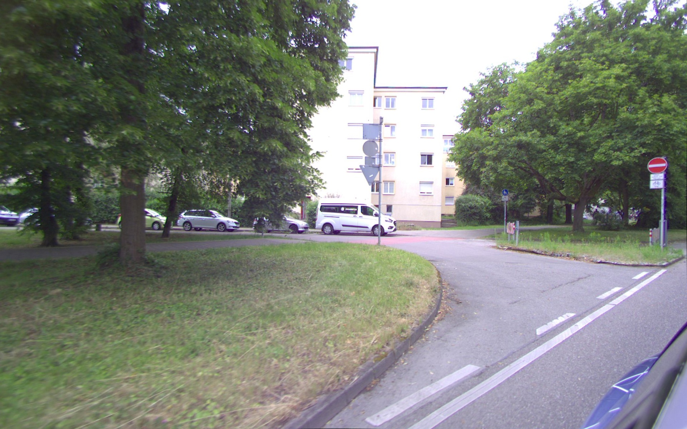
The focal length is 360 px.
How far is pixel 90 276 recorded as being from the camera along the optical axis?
666 cm

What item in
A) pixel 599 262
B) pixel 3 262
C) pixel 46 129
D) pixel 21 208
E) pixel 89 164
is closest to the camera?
pixel 46 129

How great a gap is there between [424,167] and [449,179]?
1056 inches

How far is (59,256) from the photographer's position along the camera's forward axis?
8.75 meters

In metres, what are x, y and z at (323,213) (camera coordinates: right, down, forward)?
(-1.02, 0.20, 23.12)

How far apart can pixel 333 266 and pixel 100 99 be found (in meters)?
5.58

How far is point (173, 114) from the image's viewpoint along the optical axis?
546cm

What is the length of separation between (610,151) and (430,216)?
66.5 feet

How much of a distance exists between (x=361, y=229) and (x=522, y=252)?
1038 cm

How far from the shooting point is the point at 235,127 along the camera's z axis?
551 cm

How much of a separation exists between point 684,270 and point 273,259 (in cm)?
1089

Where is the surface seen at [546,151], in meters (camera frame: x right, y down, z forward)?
(10.75, -2.95, 18.37)

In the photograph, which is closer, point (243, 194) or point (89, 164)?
point (89, 164)

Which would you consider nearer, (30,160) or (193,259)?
(30,160)

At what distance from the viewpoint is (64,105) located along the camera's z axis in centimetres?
454

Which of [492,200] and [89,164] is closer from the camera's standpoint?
[89,164]

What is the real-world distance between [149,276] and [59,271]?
257cm

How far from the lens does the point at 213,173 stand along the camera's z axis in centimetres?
562

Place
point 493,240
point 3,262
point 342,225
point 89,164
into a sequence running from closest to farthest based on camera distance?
1. point 89,164
2. point 3,262
3. point 493,240
4. point 342,225

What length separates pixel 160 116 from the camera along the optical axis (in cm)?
550

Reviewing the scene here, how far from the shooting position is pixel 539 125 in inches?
751

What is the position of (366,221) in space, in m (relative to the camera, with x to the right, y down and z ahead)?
(1.70, 0.67, 22.20)

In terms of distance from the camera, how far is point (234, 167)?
18.7ft
